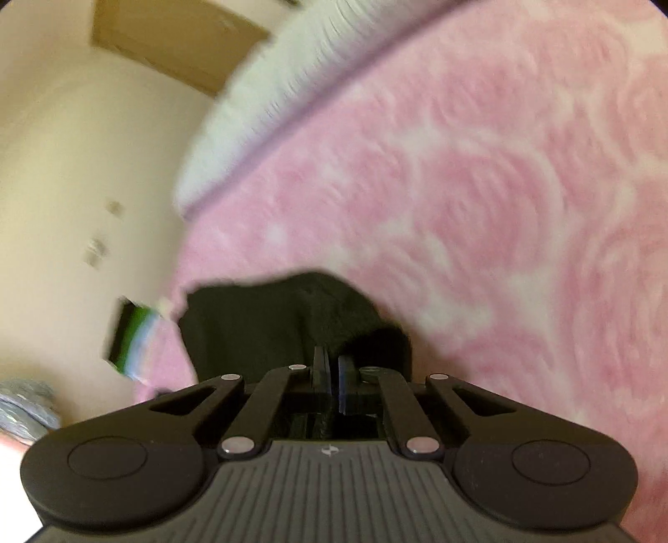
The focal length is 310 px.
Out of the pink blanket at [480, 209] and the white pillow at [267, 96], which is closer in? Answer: the pink blanket
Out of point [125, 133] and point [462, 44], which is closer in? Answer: point [462, 44]
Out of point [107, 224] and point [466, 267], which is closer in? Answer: point [466, 267]
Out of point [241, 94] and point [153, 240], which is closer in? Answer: point [241, 94]
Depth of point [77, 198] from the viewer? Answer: 153.3 cm
